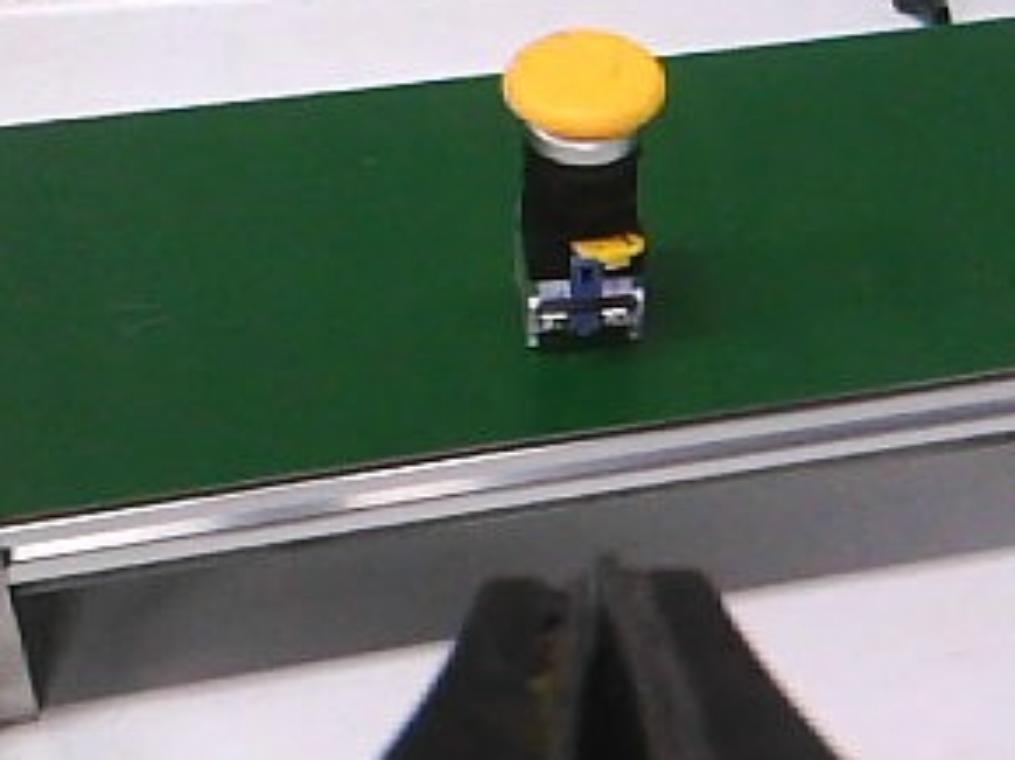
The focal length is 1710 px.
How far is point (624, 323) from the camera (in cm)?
43.2
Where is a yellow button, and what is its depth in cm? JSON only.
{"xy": [586, 89], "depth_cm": 38.9}
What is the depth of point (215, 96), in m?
0.620
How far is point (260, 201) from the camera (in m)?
0.474
